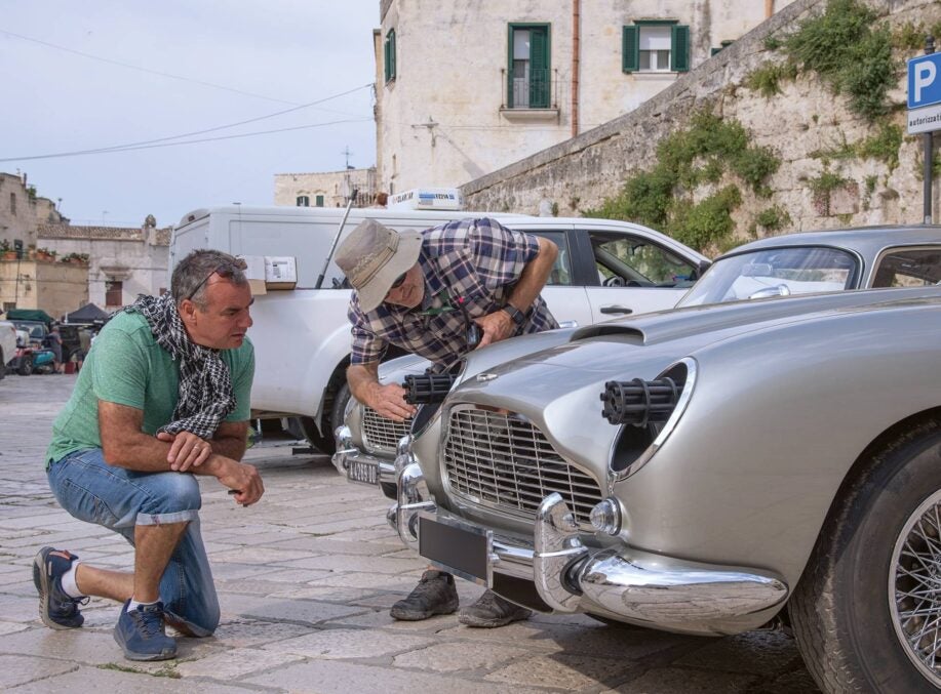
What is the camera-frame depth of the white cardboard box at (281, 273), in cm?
846.1
